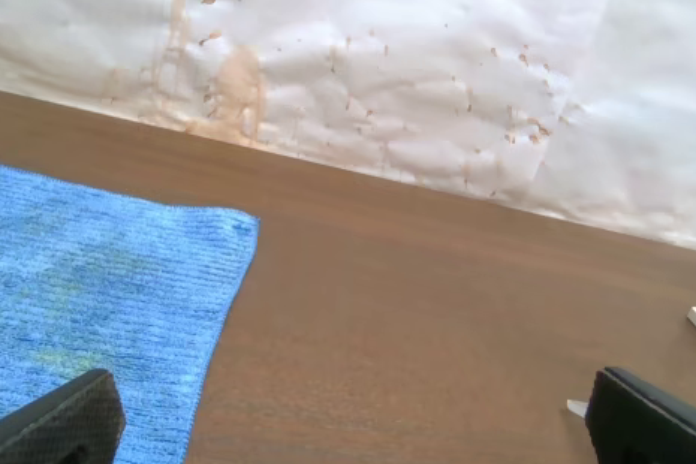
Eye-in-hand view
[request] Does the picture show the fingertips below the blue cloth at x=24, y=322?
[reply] yep
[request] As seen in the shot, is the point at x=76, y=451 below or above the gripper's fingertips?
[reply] below
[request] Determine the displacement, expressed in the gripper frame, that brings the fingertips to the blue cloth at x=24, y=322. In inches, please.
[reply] left by 8.0, down by 4.4, forward by 5.9
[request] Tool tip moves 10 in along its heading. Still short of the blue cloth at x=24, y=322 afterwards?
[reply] nope
